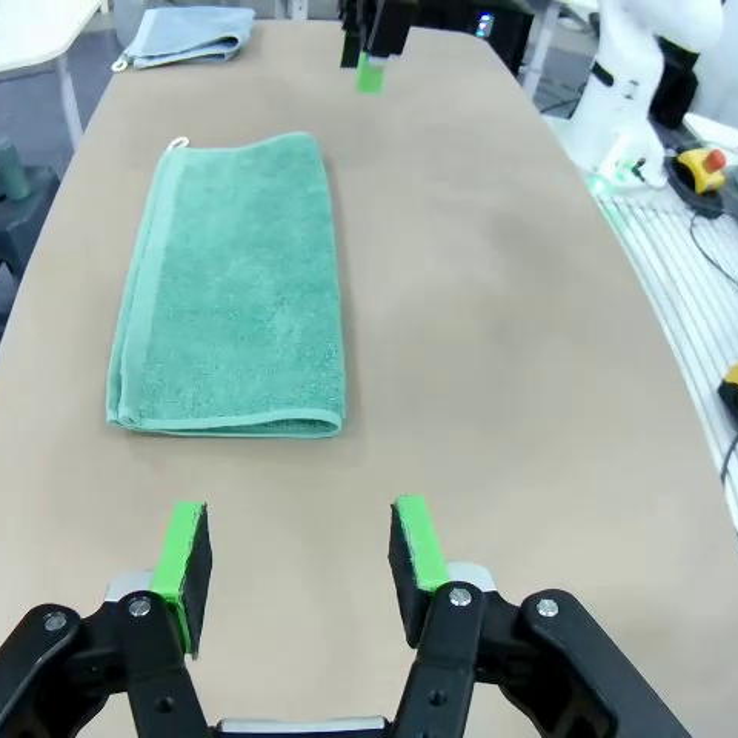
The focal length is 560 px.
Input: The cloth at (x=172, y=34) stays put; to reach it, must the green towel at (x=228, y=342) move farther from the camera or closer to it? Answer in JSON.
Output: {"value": "farther"}
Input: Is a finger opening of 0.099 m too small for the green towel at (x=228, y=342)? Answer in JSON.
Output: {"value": true}
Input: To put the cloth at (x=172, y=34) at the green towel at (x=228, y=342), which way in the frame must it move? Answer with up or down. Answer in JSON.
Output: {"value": "down"}
